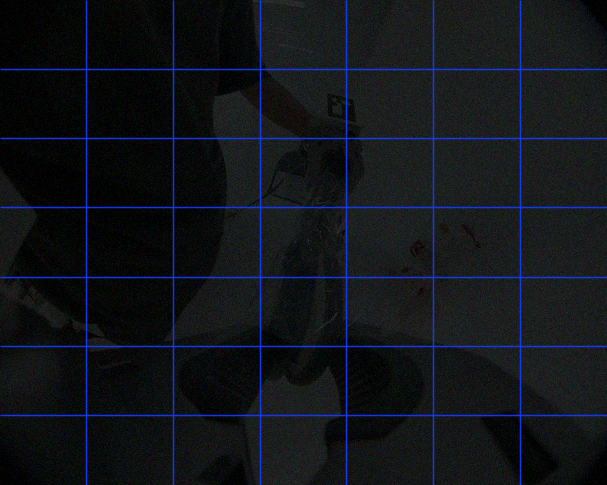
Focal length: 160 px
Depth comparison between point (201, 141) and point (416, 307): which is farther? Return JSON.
{"estimate": "point (416, 307)"}
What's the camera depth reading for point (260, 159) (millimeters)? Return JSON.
{"estimate_mm": 1285}
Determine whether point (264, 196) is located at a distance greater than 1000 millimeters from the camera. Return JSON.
{"estimate": false}
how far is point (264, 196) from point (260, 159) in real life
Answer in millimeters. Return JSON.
{"estimate_mm": 893}
